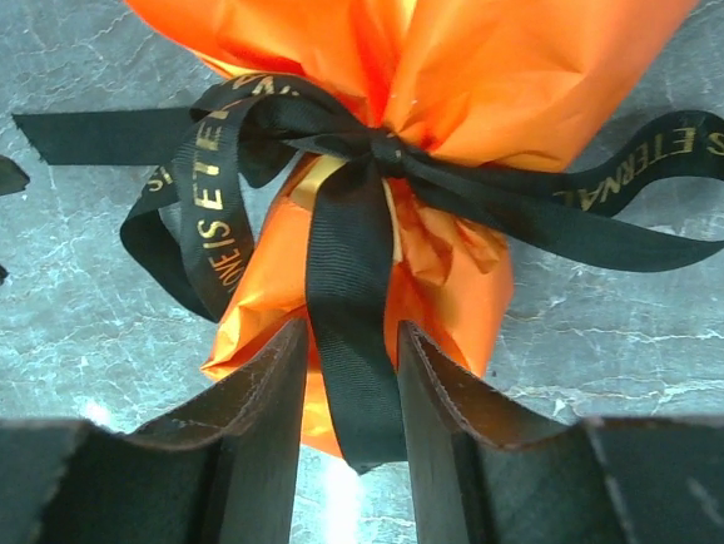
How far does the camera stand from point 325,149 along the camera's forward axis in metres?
0.14

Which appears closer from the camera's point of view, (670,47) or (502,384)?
(670,47)

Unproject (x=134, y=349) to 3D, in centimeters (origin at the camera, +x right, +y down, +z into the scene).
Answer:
(-12.4, 4.2, 26.5)

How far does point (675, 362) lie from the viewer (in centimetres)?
18.3

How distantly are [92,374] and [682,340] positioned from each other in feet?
0.96

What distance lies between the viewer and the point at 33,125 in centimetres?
23.9

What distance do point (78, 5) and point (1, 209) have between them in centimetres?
12.2

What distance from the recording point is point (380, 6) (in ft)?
0.50

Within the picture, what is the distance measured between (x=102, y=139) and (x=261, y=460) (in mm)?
214

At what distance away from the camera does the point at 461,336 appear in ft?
0.49

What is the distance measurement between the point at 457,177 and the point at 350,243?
36 millimetres

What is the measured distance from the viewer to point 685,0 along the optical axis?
0.330 feet

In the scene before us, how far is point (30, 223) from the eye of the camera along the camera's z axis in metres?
0.26

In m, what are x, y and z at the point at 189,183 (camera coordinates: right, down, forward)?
(-0.048, -0.025, 0.136)

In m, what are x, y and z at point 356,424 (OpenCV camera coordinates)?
(-0.002, 0.044, 0.143)

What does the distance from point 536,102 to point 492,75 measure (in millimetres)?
12

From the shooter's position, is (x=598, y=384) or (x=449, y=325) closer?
(x=449, y=325)

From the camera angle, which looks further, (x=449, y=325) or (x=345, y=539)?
(x=345, y=539)

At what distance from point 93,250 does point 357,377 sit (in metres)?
0.18

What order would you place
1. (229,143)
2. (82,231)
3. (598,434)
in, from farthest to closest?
(82,231) > (229,143) > (598,434)

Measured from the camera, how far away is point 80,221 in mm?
250

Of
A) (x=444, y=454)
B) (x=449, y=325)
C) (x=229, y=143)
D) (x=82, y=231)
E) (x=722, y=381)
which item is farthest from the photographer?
(x=82, y=231)

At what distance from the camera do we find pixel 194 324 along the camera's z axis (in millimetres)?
247
